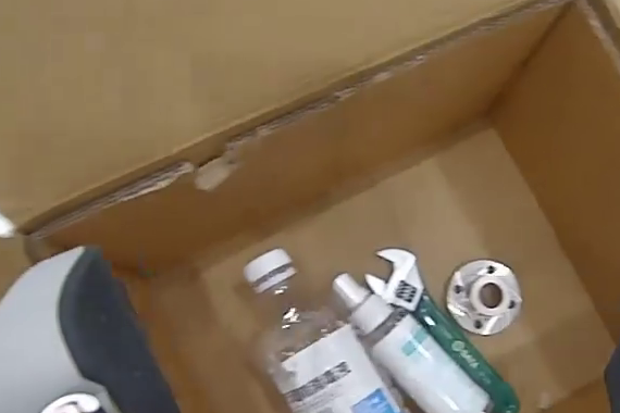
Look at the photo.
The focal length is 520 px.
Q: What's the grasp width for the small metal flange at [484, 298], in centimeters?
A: 5.7cm
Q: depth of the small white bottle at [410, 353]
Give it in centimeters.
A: 34.4cm
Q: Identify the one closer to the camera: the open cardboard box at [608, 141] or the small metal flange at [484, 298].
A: The open cardboard box
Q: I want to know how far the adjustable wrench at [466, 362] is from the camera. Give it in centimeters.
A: 37.8cm
